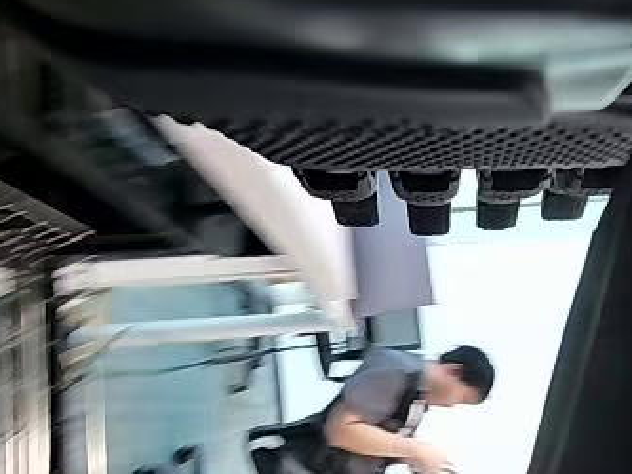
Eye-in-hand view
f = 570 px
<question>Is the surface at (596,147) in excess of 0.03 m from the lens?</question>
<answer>yes</answer>
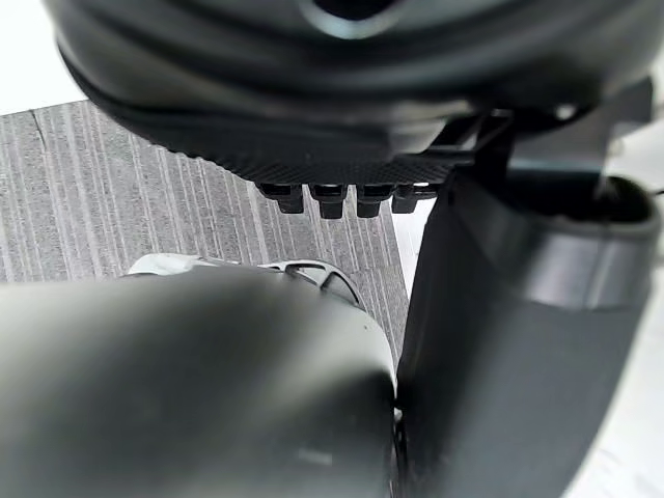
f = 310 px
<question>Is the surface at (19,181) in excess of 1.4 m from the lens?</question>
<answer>no</answer>
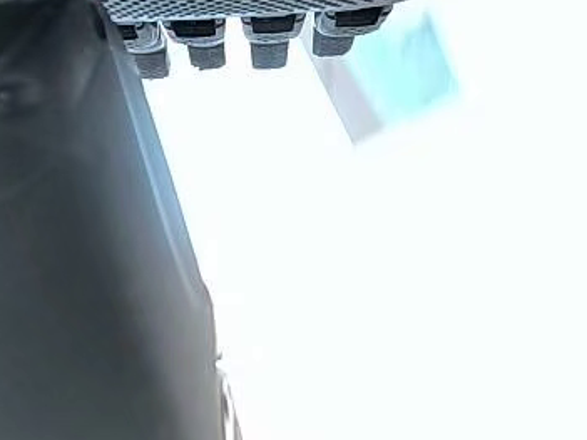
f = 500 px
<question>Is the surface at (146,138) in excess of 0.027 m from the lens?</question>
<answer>yes</answer>
